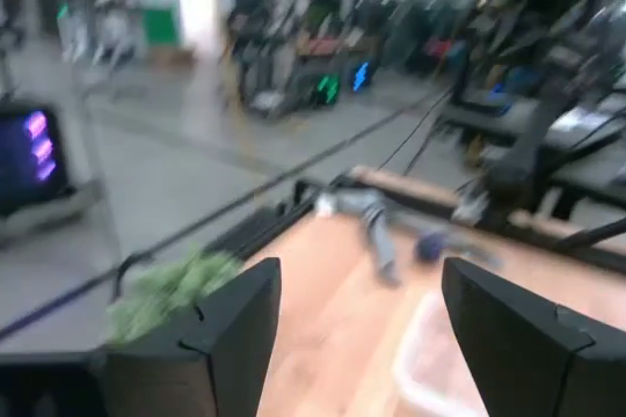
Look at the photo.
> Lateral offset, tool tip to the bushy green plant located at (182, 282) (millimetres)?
Approximately 151 mm left.
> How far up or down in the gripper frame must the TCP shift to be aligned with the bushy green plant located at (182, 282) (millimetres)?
About 127 mm down.
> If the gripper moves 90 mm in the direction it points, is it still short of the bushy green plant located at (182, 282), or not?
Yes.
